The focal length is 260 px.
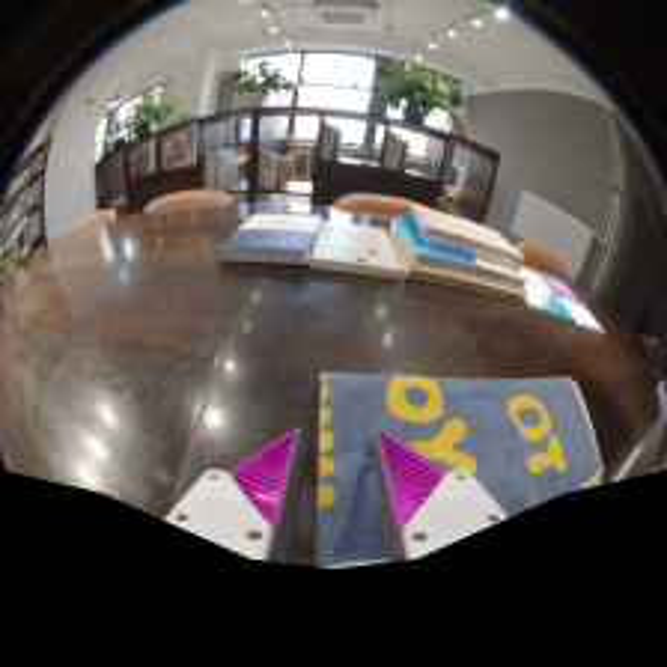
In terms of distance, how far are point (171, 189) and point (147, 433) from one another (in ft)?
5.987

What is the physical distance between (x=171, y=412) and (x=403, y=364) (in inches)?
9.35

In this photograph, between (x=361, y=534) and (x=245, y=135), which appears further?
(x=245, y=135)

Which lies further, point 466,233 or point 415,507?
point 466,233

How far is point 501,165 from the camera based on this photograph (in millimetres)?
2836

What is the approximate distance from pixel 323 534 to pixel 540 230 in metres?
3.606

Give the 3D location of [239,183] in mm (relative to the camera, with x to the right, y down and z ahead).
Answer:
(-677, -1074, 1559)

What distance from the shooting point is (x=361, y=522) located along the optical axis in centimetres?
13.3

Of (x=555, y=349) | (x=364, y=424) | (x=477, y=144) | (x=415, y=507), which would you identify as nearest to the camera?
(x=415, y=507)

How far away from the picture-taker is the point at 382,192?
1.321 meters

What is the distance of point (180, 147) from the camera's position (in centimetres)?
116.5

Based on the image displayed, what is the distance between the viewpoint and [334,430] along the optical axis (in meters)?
0.185

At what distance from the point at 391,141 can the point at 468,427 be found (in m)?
1.512

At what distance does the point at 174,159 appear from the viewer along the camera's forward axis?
3.919 feet

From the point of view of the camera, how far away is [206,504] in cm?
7.1

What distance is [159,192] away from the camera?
1302 millimetres

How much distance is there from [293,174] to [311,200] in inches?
117.78

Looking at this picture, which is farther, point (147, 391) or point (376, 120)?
point (376, 120)

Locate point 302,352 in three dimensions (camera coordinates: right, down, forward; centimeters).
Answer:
(-3.3, 2.1, 26.8)

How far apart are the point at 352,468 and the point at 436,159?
5.645ft

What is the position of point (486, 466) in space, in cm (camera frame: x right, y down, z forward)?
(12.7, 11.1, 16.8)

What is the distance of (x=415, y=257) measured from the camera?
402 millimetres

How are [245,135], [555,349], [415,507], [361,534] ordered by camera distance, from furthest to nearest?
[245,135], [555,349], [361,534], [415,507]
